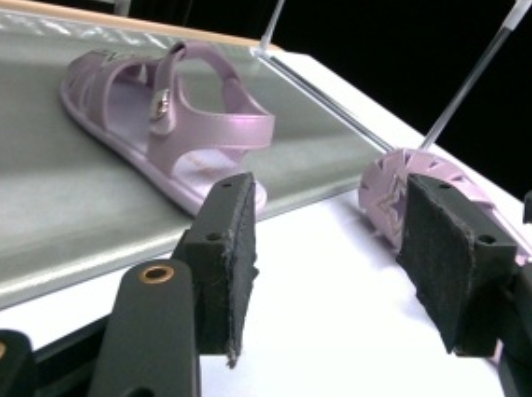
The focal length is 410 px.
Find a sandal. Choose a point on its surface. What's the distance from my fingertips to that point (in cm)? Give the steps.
Where the fingertips would meet: pixel (329, 206), depth ≈ 11.4 cm
Sandal: pixel (185, 144), depth ≈ 20.5 cm
Forward = object depth - fingertip depth = 20.5 - 11.4 = 9.1 cm
Right of the fingertips ≈ -6.5 cm
Down from the fingertips ≈ -2.5 cm
Total distance = √(forward² + right² + down²) = √(9.1² + (-6.5)² + (-2.5)²) = 11.5 cm
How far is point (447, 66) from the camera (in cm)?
120.6
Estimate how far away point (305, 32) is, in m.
1.565
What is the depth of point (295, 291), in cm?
22.3
